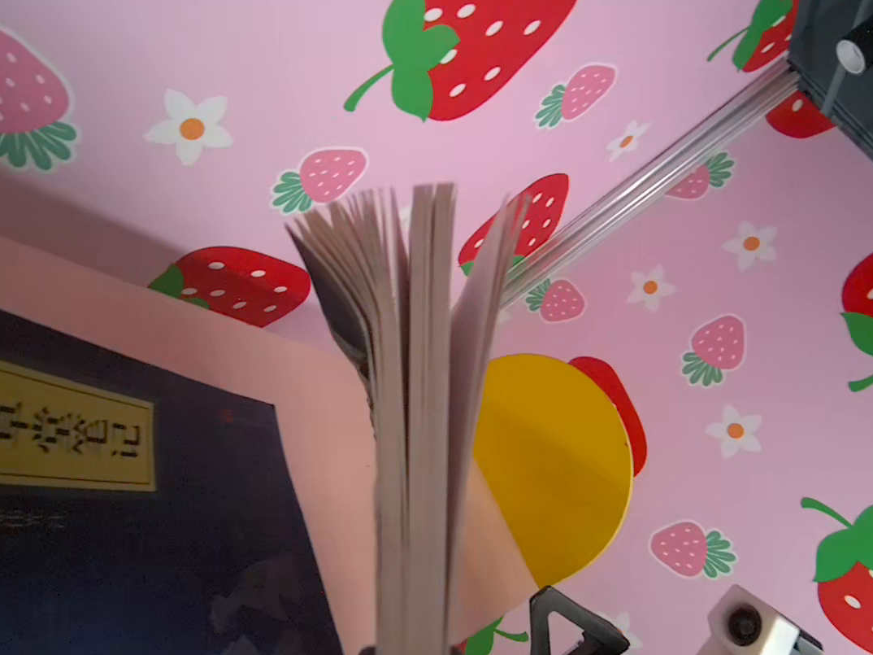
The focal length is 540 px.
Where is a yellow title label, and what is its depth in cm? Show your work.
Pixel: (4, 424)
Opposite edges: (27, 484), (37, 372)
Size in the image = sqrt((37 - 27)^2 + (484 - 372)^2) = 112 px
Actual size: about 2.9 cm
Distance = focal length * actual size / size in the image = 540 * 2.9 / 112 = 14.0 cm
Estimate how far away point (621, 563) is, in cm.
74.8
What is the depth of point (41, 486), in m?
0.15
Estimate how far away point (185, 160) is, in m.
0.44
